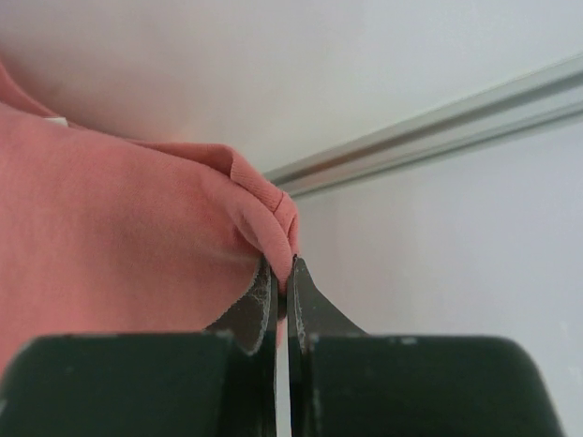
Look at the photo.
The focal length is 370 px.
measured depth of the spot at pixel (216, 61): 213 mm
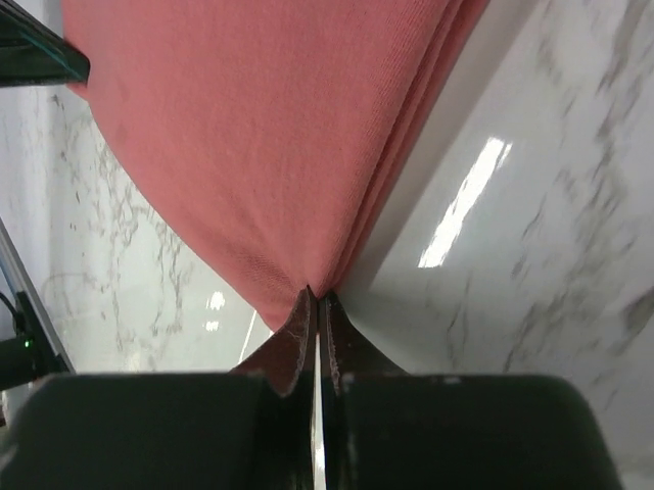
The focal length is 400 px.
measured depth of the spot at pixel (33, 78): 251 mm
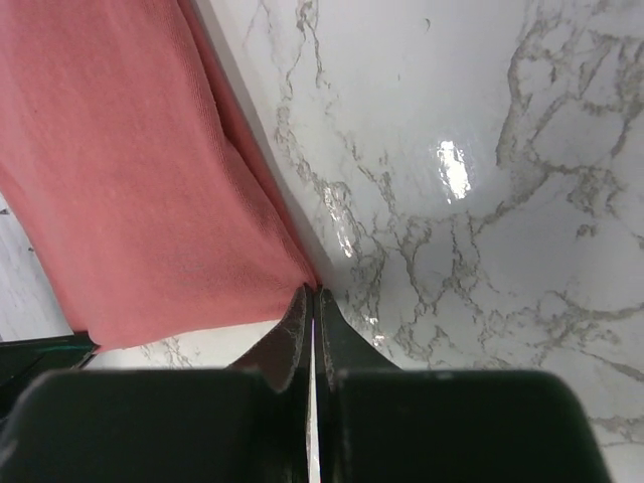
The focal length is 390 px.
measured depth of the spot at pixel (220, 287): 178 mm
